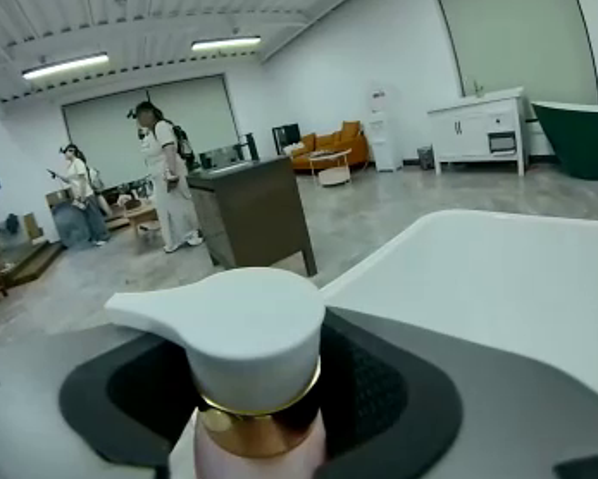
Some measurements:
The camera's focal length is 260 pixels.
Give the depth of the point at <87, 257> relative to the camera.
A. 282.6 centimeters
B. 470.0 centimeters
A. 282.6 centimeters
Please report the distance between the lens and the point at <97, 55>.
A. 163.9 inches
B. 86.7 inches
B. 86.7 inches
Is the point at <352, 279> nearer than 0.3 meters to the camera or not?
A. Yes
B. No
B. No
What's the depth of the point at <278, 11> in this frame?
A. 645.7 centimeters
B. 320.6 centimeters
B. 320.6 centimeters
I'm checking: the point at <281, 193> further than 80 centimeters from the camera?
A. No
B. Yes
B. Yes
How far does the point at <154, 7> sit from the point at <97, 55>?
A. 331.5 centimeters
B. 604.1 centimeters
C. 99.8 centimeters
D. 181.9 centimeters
C. 99.8 centimeters
